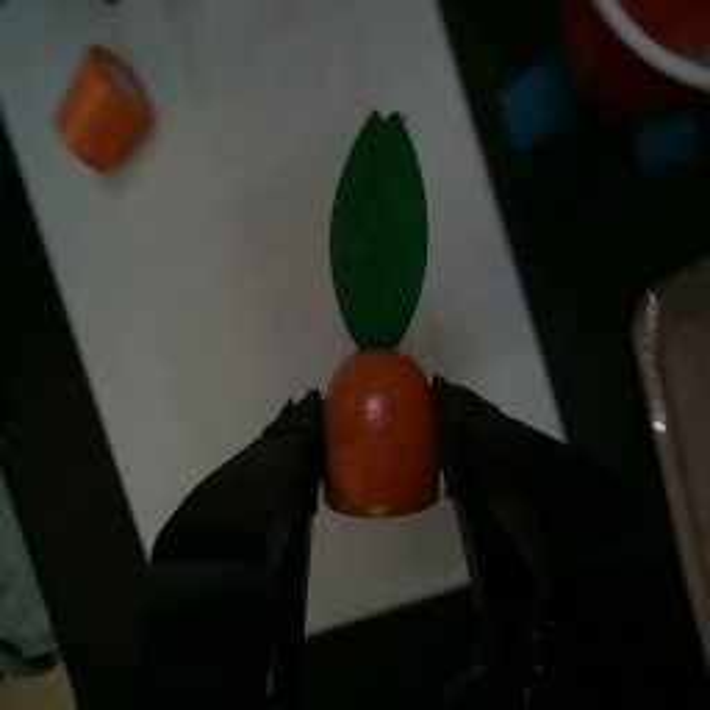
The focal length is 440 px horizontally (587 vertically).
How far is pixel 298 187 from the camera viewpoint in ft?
0.811

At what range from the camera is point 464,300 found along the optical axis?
226 millimetres

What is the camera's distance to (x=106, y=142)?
0.249m

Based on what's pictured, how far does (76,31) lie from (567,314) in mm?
329

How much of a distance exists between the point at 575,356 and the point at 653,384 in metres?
0.035

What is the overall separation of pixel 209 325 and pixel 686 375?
0.837ft

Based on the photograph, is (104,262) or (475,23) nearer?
(475,23)

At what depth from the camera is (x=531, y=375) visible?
0.220 metres

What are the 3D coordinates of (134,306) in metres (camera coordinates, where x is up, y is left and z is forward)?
(0.025, 0.144, 0.284)

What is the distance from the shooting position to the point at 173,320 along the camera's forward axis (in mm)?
277

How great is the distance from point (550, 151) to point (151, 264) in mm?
238

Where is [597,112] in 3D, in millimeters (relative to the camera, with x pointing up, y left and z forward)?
(83, -111, 196)

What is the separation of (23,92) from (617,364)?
393 mm

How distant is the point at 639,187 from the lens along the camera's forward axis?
202 millimetres

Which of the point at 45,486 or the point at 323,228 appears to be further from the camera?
the point at 45,486

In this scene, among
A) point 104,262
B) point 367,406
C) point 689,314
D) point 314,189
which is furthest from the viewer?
point 104,262

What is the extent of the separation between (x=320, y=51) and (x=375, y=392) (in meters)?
0.182

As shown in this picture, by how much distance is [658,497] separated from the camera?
20.7 cm

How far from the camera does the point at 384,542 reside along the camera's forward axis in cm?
24.7

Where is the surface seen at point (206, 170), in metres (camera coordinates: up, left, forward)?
(0.085, 0.090, 0.263)

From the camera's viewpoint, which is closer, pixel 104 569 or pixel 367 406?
pixel 367 406

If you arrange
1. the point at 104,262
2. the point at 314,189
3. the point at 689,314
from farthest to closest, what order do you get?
the point at 104,262 > the point at 314,189 > the point at 689,314

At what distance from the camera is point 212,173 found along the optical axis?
0.861 ft
